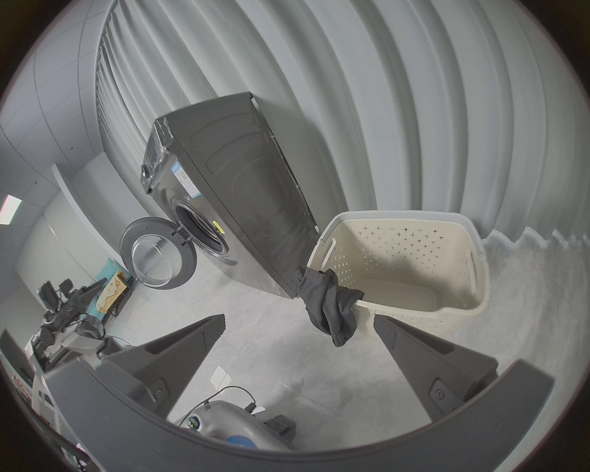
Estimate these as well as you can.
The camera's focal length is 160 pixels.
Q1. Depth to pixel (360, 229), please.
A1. About 19.1 in from the camera.

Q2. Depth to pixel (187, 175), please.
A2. About 14.1 in from the camera.

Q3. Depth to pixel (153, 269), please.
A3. About 28.8 in from the camera.

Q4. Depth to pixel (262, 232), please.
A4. About 22.5 in from the camera.

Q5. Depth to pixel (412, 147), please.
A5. About 16.6 in from the camera.

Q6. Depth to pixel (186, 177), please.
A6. About 14.3 in from the camera.

